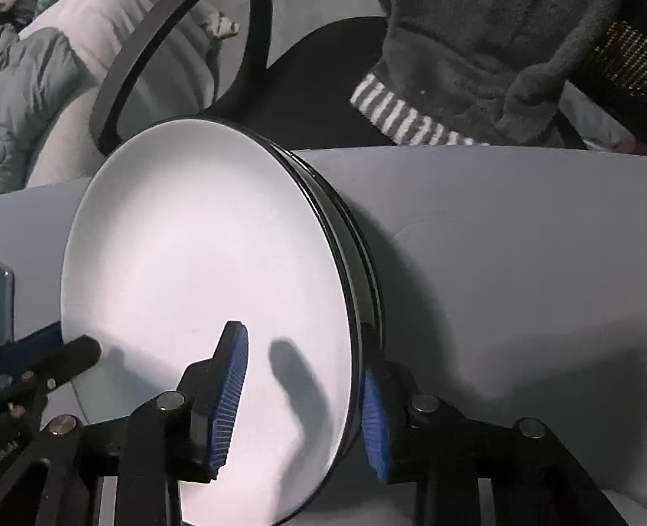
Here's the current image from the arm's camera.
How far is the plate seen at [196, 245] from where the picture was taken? 156 millimeters.
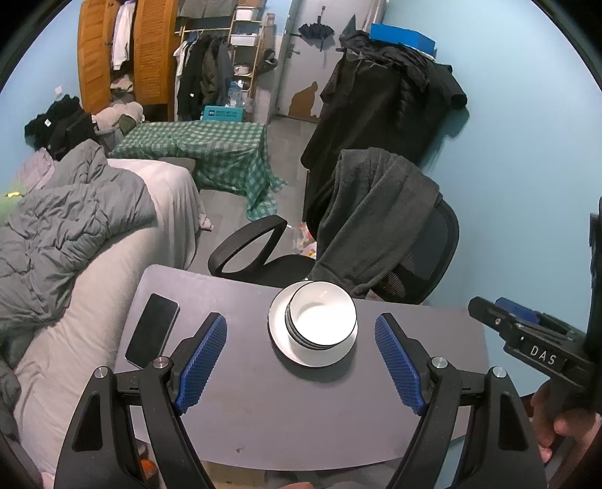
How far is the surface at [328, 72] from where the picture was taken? 1936 millimeters.
